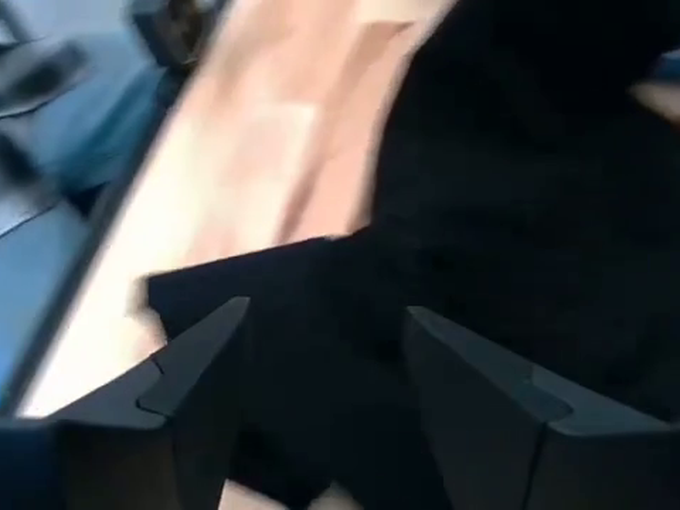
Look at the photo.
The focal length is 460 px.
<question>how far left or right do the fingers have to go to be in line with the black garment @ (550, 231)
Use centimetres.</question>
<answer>10.5cm right</answer>
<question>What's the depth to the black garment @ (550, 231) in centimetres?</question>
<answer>~19.7cm</answer>
